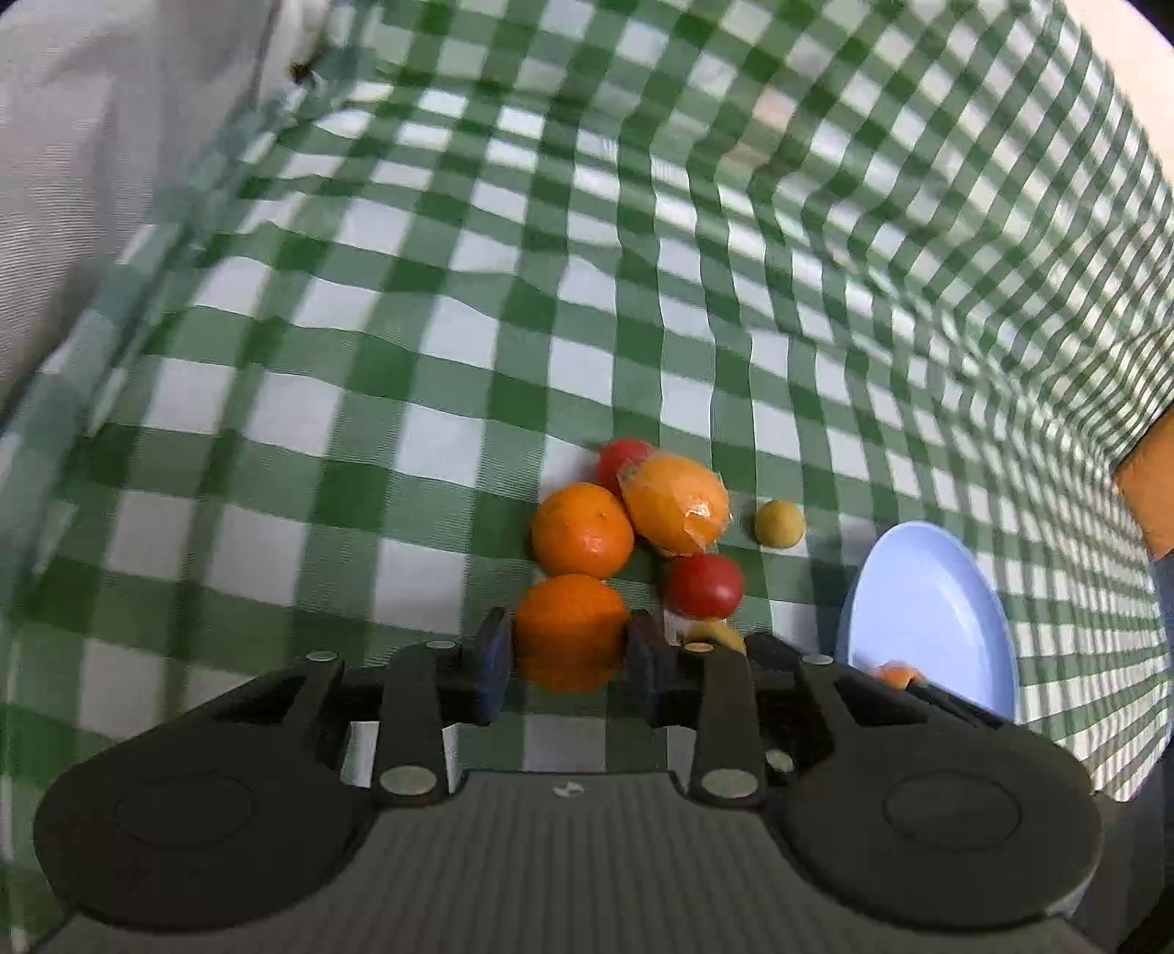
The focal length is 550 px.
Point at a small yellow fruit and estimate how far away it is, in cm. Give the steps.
Location: (780, 525)
Endpoints: (777, 548), (783, 500)
Apparent size = √((783 - 777)² + (548 - 500)²) = 48 px
Physical size ≈ 2.5 cm
Depth = focal length · physical size / apparent size = 550 · 2.5 / 48 = 28.6 cm
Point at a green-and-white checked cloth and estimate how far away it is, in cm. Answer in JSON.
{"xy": [853, 256], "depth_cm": 45.8}
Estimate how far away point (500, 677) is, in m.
0.11
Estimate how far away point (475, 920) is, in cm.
3.9
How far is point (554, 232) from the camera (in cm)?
30.5
